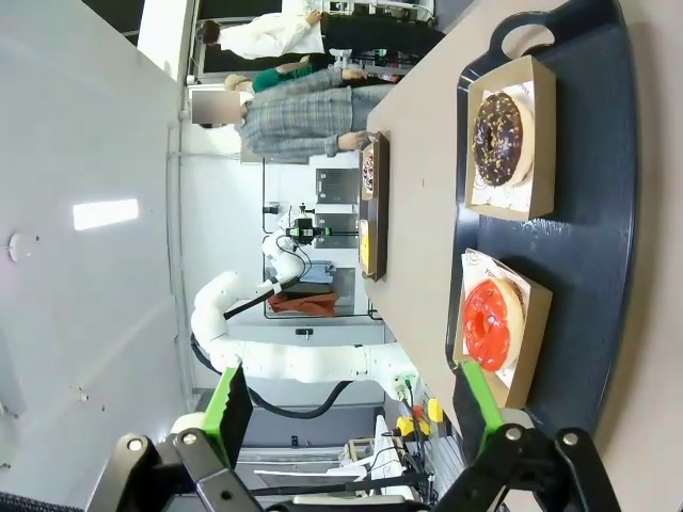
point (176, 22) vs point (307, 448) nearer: point (176, 22)
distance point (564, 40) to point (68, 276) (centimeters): 272
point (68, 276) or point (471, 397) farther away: point (68, 276)
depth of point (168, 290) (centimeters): 404
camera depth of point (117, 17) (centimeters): 312
